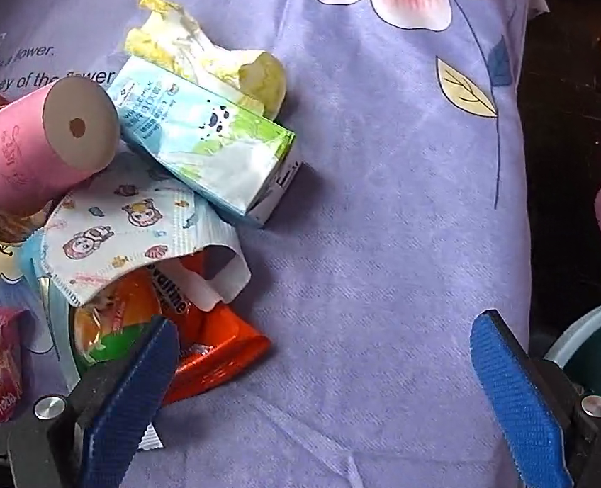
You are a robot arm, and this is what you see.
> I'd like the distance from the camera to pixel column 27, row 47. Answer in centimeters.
Approximately 31.4 cm.
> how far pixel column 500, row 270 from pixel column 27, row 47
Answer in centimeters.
approx 42.2 cm
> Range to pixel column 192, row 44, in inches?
The depth is 10.3 in.
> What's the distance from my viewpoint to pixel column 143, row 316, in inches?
The depth is 7.6 in.
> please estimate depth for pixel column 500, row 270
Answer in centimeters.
22.6 cm from the camera.
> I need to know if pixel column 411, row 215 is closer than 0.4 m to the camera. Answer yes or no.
yes
